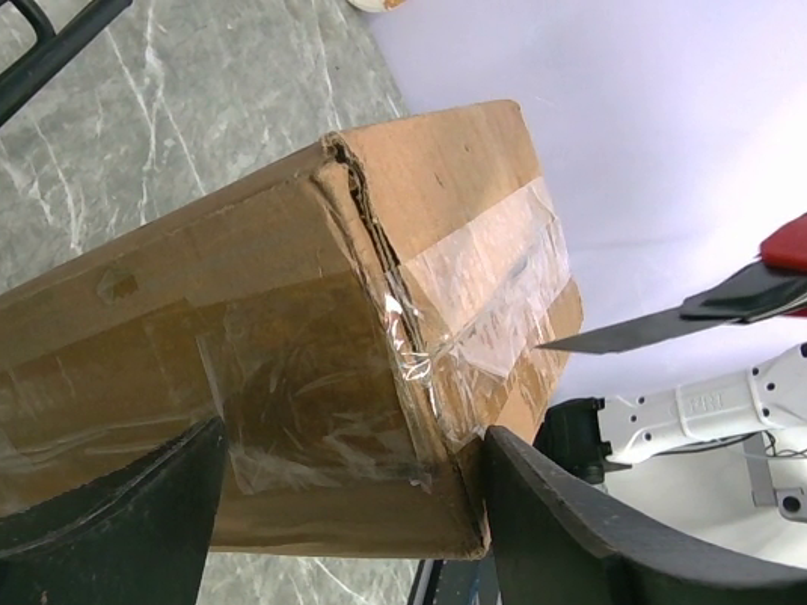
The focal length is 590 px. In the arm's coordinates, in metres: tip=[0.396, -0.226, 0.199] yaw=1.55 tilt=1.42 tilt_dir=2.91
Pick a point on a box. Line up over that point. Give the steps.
Box: pixel (353, 302)
Where the gripper would land: (350, 435)
Gap right in the image ≈ -0.034 m
Gap up in the image ≈ 0.013 m
Image right, in the arm's axes = (cos(yaw), sin(yaw)) = (cos(1.55), sin(1.55)) = (0.021, 1.000)
Image up, in the arm's axes = (-sin(yaw), cos(yaw)) = (-1.000, 0.021)
Move = gap right × image right + gap up × image up = -0.034 × (0.021, 1.000) + 0.013 × (-1.000, 0.021) = (-0.014, -0.034) m
New position = tip + move = (0.396, -0.226) + (-0.014, -0.034) = (0.382, -0.260) m
Distance to move = √((-0.014)² + (-0.034)²) = 0.037 m
Lined up to begin with (within 0.02 m)? 0.037 ≥ 0.02, so no
